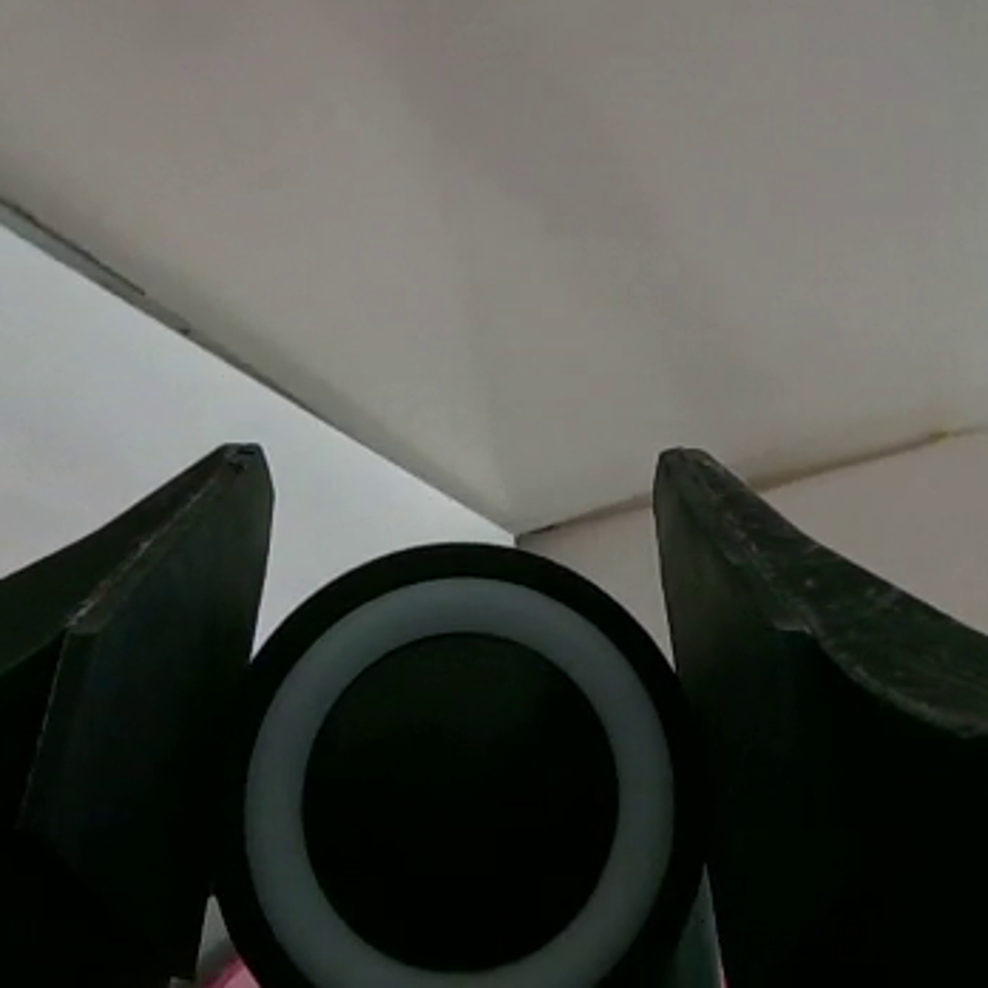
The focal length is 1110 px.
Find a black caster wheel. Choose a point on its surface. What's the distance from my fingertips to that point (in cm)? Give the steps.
Where the fingertips would meet: pixel (461, 466), depth: about 14.9 cm
Black caster wheel: pixel (461, 785), depth: about 11.3 cm
Ahead = object depth - fingertip depth = 11.3 - 14.9 = -3.6 cm
Right of the fingertips: about 0.1 cm
Down from the fingertips: about 2.9 cm
Total distance = sqrt(ahead^2 + right^2 + down^2) = sqrt((-3.6)^2 + 0.1^2 + 2.9^2) = 4.6 cm
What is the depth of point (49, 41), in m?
0.482
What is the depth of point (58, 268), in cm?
57.9
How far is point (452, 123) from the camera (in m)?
0.554
